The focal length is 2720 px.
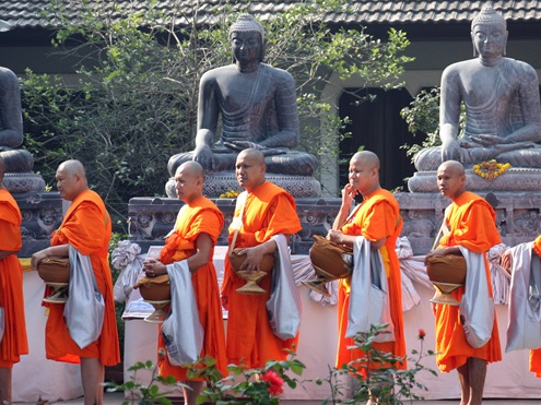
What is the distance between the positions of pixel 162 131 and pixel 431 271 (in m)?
11.7

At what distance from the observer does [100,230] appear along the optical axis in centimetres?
1678

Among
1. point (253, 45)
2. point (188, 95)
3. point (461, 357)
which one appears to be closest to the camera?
point (461, 357)

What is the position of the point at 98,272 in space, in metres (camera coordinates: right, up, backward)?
(-1.06, -0.43, -16.84)

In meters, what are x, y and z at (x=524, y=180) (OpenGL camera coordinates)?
(1.82, 0.16, -19.56)

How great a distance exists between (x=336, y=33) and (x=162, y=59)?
12.3ft

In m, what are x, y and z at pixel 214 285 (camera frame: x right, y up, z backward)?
(-0.35, -0.52, -17.03)

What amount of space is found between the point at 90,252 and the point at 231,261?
0.87 meters

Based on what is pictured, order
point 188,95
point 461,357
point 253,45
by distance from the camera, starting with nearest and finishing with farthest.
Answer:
point 461,357, point 253,45, point 188,95

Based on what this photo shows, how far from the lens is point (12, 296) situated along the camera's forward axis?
16.8 metres

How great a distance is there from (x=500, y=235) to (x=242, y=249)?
9.74ft

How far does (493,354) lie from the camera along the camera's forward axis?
17174mm

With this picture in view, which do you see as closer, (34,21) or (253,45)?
(253,45)

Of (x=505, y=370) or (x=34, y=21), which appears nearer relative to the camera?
(x=505, y=370)

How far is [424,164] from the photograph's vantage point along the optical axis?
65.6 ft

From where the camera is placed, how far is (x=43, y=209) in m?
20.2

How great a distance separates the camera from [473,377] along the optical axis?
1711cm

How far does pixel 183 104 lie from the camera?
28.4 m

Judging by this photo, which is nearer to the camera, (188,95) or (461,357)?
(461,357)

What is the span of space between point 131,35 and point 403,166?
8.27 meters

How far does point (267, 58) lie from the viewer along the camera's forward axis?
27577mm

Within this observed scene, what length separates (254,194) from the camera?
17.0 meters

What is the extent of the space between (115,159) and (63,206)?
7.37 metres
